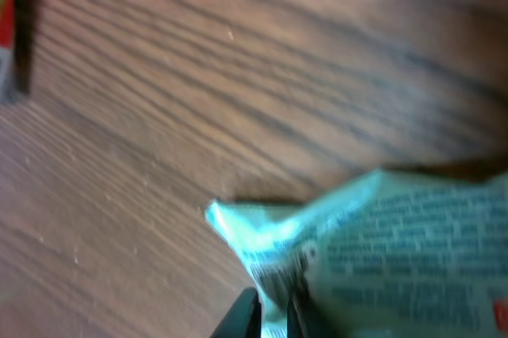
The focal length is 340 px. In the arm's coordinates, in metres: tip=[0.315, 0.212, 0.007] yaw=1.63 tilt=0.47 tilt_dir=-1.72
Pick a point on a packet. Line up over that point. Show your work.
Packet: at (449, 268)
Going straight down, the gripper lands at: (275, 303)
Offset right in the picture ≈ 0.041 m
Offset up in the picture ≈ 0.023 m
Picture right, in the arm's axes = (cos(yaw), sin(yaw)) = (cos(1.63), sin(1.63)) = (-0.059, 0.998)
Picture up, in the arm's axes = (-sin(yaw), cos(yaw)) = (-0.998, -0.059)
Move = offset right × picture right + offset up × picture up = 0.041 × (-0.059, 0.998) + 0.023 × (-0.998, -0.059) = (-0.025, 0.040) m
Target = tip + move = (0.315, 0.212) + (-0.025, 0.040) = (0.290, 0.252) m
Length of the move = √((-0.025)² + 0.040²) = 0.047 m
Lined up before the move (within 0.02 m)? 0.047 ≥ 0.02, so no
